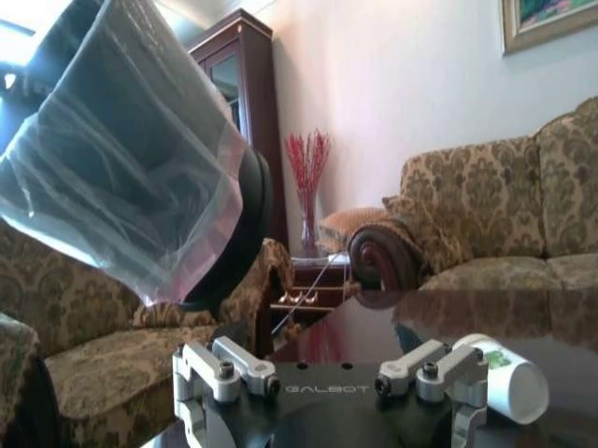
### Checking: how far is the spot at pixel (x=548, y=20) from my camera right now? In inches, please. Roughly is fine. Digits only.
71

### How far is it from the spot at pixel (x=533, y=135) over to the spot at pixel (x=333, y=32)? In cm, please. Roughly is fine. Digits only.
161

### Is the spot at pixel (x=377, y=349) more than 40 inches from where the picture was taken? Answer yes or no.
No.

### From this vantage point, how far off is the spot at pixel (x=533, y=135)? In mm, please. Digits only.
1687

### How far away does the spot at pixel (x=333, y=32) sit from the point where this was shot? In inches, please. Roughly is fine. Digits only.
101

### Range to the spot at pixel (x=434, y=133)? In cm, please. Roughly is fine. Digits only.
216

